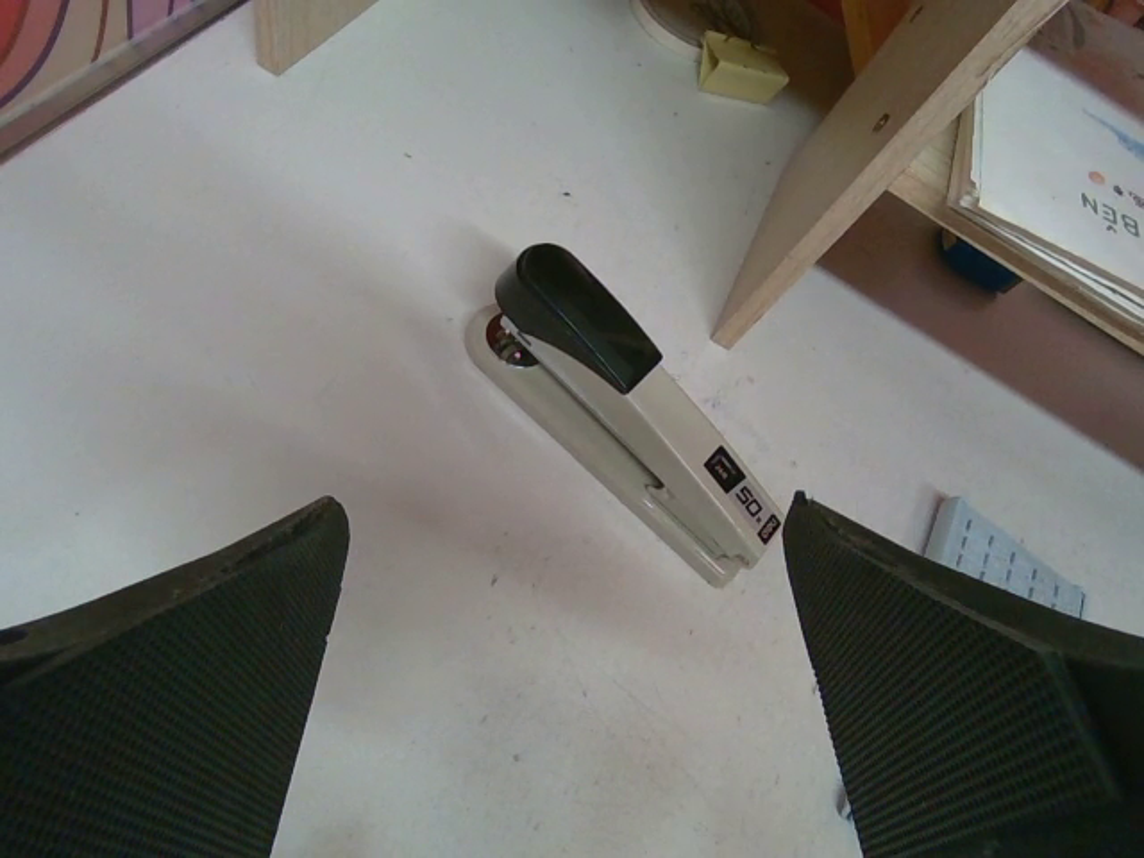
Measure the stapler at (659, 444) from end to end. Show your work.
Real size ≈ 14.1 cm
Opposite edges: (498, 282), (764, 549)
Size in pixels = √((764 − 498)² + (549 − 282)²) = 377 px
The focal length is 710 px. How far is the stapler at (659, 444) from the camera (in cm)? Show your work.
Distance = focal length × real size / size in pixels = 710 × 14.1 / 377 = 26.6 cm
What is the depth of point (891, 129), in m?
0.25
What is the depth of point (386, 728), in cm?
22.5
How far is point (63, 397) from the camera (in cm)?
23.6
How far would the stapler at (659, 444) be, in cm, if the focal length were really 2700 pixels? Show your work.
Distance = focal length × real size / size in pixels = 2700 × 14.1 / 377 = 101.0 cm
